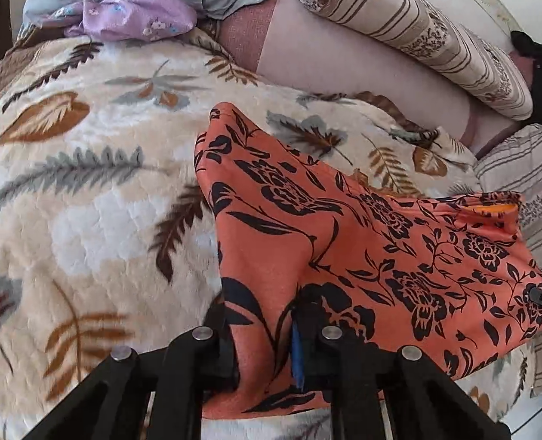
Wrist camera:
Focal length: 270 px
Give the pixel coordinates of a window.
This photo doesn't show any window.
